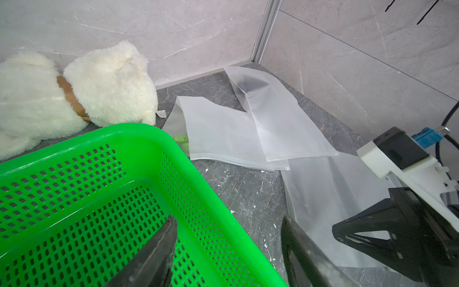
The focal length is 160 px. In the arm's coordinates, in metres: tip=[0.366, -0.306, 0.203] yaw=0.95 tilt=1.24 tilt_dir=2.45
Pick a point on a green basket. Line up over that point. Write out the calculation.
Green basket: pixel (91, 193)
Where the gripper would land: (202, 270)
Gap right in the image ≈ -0.173 m
Gap up in the image ≈ 0.079 m
Image right, in the arm's axes = (cos(yaw), sin(yaw)) = (cos(0.95), sin(0.95)) = (0.582, 0.813)
Image up, in the arm's axes = (-sin(yaw), cos(yaw)) = (-0.813, 0.582)
Move = gap right · image right + gap up · image up = -0.173 · (0.582, 0.813) + 0.079 · (-0.813, 0.582) = (-0.165, -0.095) m
New position = tip + move = (0.366, -0.306) + (-0.165, -0.095) = (0.201, -0.401) m
Length of the move = √((-0.165)² + (-0.095)²) = 0.190 m
Lined up before the move (within 0.02 m)? 0.190 ≥ 0.02, so no
